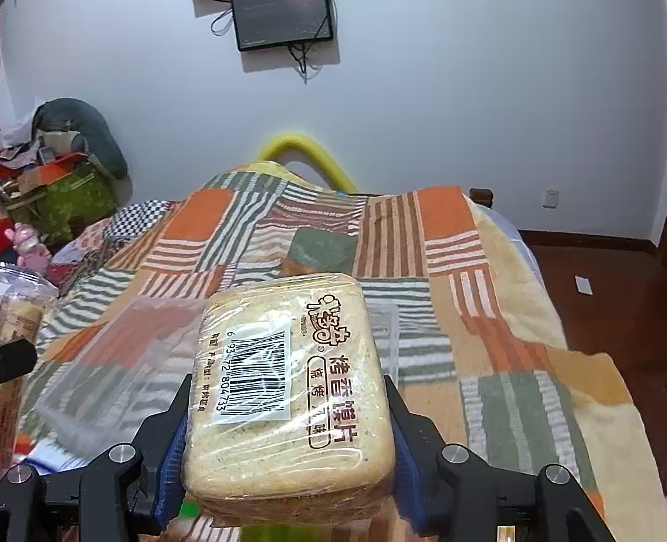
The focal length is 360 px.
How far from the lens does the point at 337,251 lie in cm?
61.4

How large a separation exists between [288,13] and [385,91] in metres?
0.517

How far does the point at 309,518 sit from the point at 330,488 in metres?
0.020

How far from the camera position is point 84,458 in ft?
0.697

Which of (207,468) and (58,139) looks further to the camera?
(58,139)

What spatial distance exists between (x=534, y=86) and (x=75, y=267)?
75.91 inches

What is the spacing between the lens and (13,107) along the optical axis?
1.379 m

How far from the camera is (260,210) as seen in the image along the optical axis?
2.479ft

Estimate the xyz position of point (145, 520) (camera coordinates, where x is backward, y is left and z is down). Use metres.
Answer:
(-0.053, 0.037, 0.051)

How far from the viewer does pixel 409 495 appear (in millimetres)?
71

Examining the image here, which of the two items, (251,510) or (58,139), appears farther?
(58,139)

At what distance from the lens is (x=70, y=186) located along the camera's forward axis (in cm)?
132.7

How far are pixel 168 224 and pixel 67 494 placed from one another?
762 mm

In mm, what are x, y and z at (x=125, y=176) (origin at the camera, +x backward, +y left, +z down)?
(-1606, 1054, -509)

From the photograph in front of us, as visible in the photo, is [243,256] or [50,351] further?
[243,256]

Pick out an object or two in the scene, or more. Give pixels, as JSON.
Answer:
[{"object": "clear plastic bag", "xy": [108, 371]}]

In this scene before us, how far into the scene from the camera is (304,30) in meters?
1.214

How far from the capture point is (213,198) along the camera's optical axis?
796 millimetres
